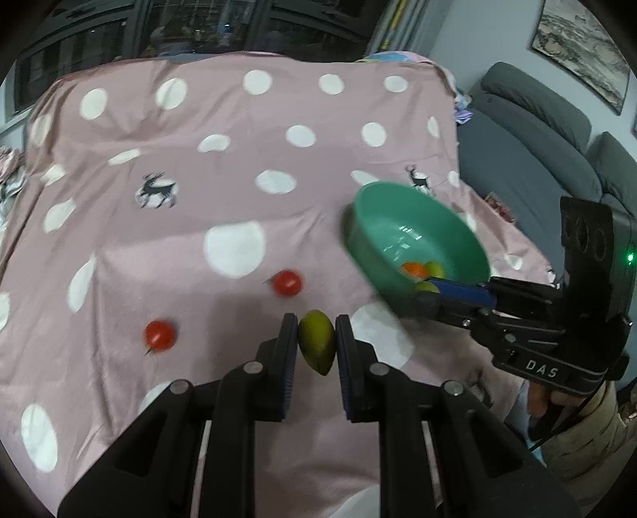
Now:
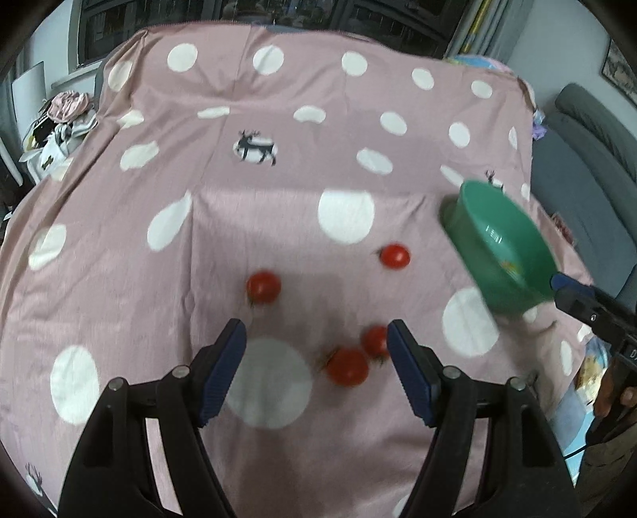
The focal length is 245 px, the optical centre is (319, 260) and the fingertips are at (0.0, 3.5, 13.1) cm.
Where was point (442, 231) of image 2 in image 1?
[340, 246]
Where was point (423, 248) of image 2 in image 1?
[317, 269]
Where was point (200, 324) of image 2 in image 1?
[111, 377]
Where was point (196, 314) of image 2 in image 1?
[106, 368]
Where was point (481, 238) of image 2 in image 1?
[376, 248]
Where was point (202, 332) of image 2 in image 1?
[114, 384]
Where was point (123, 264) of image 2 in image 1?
[54, 327]
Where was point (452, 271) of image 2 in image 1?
[352, 287]
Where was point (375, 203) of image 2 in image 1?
[265, 231]
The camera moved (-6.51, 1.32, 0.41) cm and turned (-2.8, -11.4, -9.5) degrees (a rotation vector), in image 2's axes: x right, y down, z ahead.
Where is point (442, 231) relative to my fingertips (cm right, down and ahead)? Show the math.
In image 1: (340, 246)
Lens distortion: too large to triangulate
Depth: about 26.6 cm
Right of the camera: about 14.8 cm
Down from the camera: about -3.5 cm
From the fingertips = (right, down, depth) - fingertips = (14.8, -3.5, 26.6) - (0.0, 3.5, 13.1) = (14.8, -7.0, 13.5) cm
Between the fingers? no
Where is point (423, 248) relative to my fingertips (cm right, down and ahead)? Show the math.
In image 1: (317, 269)
Lens distortion: too large to triangulate
Depth: about 26.2 cm
Right of the camera: about 11.8 cm
Down from the camera: about -1.4 cm
From the fingertips = (right, down, depth) - fingertips = (11.8, -1.4, 26.2) - (0.0, 3.5, 13.1) = (11.8, -4.9, 13.1) cm
Between the fingers? no
